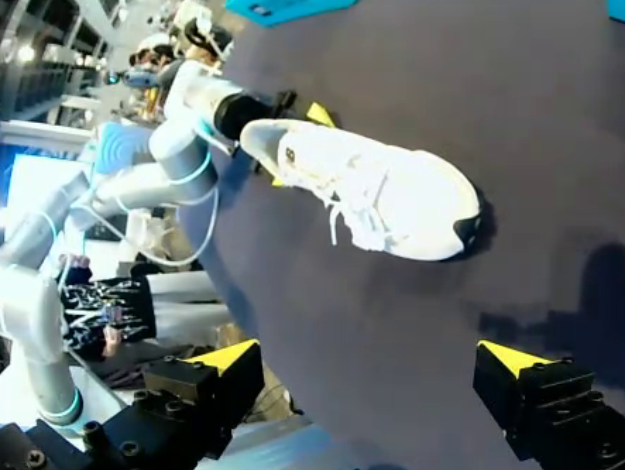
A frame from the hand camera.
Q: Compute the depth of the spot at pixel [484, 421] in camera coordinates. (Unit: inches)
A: around 8.4 inches
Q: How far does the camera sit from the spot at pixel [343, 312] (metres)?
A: around 0.366 metres
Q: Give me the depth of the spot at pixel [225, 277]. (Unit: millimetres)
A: around 637 millimetres
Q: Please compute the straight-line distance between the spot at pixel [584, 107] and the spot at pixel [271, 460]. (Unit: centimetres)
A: around 81.8 centimetres
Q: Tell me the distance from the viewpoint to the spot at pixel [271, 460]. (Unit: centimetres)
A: around 53.8 centimetres
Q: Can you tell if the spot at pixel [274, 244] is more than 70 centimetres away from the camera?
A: no
